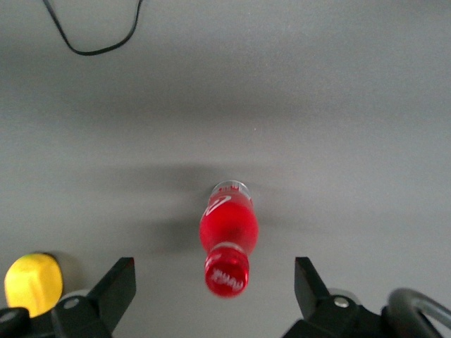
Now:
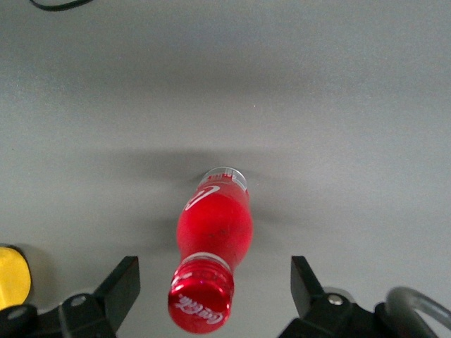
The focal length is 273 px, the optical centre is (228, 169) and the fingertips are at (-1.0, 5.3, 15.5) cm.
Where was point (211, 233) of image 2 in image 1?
[230, 230]
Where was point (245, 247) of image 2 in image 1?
[254, 242]
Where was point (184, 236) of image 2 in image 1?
[208, 234]
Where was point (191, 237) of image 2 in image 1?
[213, 234]
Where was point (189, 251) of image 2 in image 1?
[214, 243]
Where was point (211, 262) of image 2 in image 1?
[233, 249]
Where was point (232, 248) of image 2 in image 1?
[245, 242]
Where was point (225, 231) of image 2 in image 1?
[239, 229]
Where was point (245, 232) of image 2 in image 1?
[253, 230]
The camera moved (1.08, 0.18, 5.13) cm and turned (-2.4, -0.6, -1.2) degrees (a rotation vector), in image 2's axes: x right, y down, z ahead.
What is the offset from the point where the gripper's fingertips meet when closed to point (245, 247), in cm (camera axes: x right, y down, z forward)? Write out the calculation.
Match in image 1: (254, 242)
Lens distortion: small
Corrected for the turn = (254, 242) rotated by (2.4, 0.6, 1.2) degrees = (255, 230)
Shift in y = 230 - 247 = -17 px
Pixels from centre = 230 - 169 = 61 px
Depth = (focal length * move down - pixels from centre * move ahead) / shift = (273 * 0.18 - 61 * 5.13) / (-17) = (49.14 - 312.93) / (-17) = -263.79 / (-17) = 15.5 cm
Right of the camera = (x - centre x) * depth / focal length = (245 - 228) * 15.5 / 273 = 1.0 cm
Down from the camera = (y - centre y) * depth / focal length = (247 - 169) * 15.5 / 273 = 4.4 cm
Offset = (right, down, depth) - fingertips = (1.0, 4.4, 15.5) - (-1.0, 5.3, 15.5) = (2.0, -0.9, 0.0) cm
Would closing now pinch that exact spot? yes
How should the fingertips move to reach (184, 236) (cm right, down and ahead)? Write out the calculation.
Match in image 1: (208, 234)
Lens distortion: small
Corrected for the turn = (208, 234) rotated by (2.4, 0.6, 1.2) degrees = (210, 222)
Shift in x = 210 - 184 = 26 px
Pixels from centre = 210 - 228 = -18 px
Depth = (focal length * move right - pixels from centre * move ahead) / shift = (273 * 1.08 - (-18) * 5.13) / 26 = (294.84 - (-92.34)) / 26 = 387.18 / 26 = 14.9 cm
Right of the camera = (x - centre x) * depth / focal length = (184 - 228) * 14.9 / 273 = -2.4 cm
Down from the camera = (y - centre y) * depth / focal length = (236 - 169) * 14.9 / 273 = 3.7 cm
Offset = (right, down, depth) - fingertips = (-2.4, 3.7, 14.9) - (-1.0, 5.3, 15.5) = (-1.4, -1.6, -0.6) cm
Would closing now pinch that exact spot? maybe
